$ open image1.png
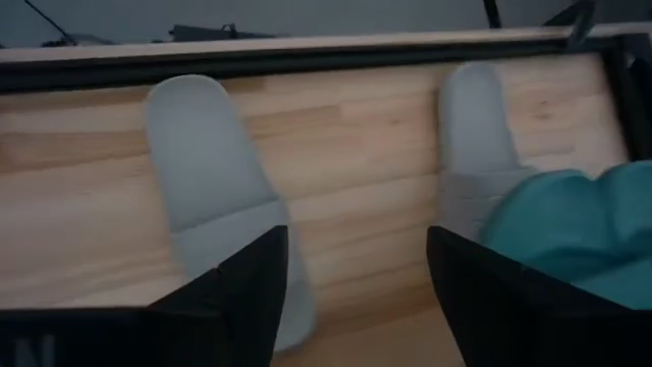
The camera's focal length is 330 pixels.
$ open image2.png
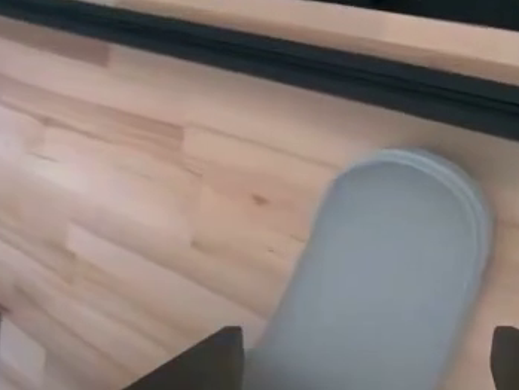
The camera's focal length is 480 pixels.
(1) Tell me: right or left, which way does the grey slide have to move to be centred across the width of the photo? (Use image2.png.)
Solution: Left.
